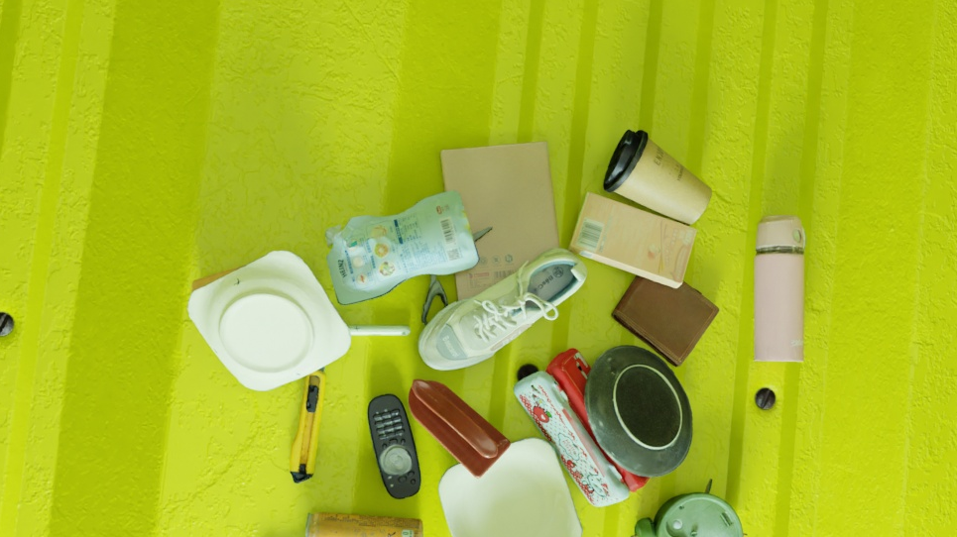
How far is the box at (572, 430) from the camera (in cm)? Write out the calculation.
Edge pixels: (530, 364), (603, 506)
Actual span across the line of sight ≈ 21.0 cm
Span in pixels = √((603 - 530)² + (506 - 364)²) = 160 px
Focal length ≈ 910 px
Depth = focal length × actual span / span in pixels = 910 × 21.0 / 160 = 119.4 cm
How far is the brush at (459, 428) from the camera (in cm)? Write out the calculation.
Edge pixels: (411, 384), (496, 461)
Actual span across the line of sight ≈ 14.4 cm
Span in pixels = √((496 - 411)² + (461 - 384)²) = 115 px
Depth = focal length × actual span / span in pixels = 910 × 14.4 / 115 = 113.9 cm
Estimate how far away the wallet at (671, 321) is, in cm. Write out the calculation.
Edge pixels: (627, 288), (700, 338)
Actual span across the line of sight ≈ 12.1 cm
Span in pixels = √((700 - 627)² + (338 - 288)²) = 88 px
Depth = focal length × actual span / span in pixels = 910 × 12.1 / 88 = 125.1 cm
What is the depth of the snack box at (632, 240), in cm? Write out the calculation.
Edge pixels: (577, 221), (689, 259)
Actual span across the line of sight ≈ 15.8 cm
Span in pixels = √((689 - 577)² + (259 - 221)²) = 118 px
Depth = focal length × actual span / span in pixels = 910 × 15.8 / 118 = 121.8 cm
